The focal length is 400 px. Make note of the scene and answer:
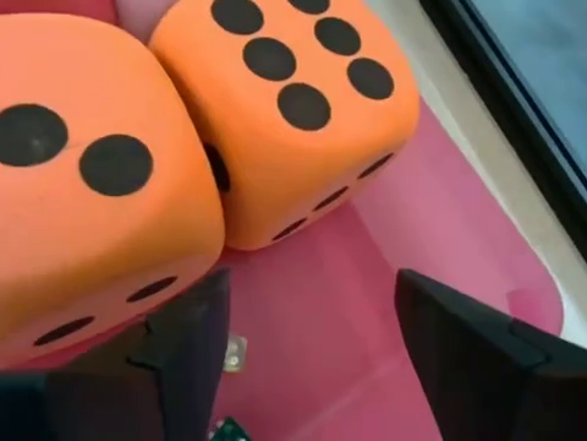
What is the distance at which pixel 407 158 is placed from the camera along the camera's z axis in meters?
0.229

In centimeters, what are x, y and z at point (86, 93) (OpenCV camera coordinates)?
(-5.3, -3.2, 9.9)

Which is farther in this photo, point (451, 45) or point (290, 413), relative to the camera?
point (451, 45)

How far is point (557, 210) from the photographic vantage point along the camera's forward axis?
0.244 m

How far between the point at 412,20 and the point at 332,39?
0.182m

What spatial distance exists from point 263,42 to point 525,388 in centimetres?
11.0

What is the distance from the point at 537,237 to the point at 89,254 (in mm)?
237

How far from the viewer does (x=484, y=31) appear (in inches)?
10.67

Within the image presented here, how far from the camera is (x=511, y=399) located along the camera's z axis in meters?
0.063

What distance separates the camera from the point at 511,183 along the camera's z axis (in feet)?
0.800

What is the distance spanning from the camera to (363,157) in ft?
0.423

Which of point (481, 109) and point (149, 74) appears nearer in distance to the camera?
point (149, 74)

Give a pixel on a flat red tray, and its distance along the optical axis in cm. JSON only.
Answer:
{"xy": [380, 281], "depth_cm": 19.5}

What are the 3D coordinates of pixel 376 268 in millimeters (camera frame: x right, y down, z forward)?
(40, 24, 197)

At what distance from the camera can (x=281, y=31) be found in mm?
125

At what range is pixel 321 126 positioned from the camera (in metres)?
0.118

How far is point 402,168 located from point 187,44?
0.145m

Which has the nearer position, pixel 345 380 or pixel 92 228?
pixel 92 228
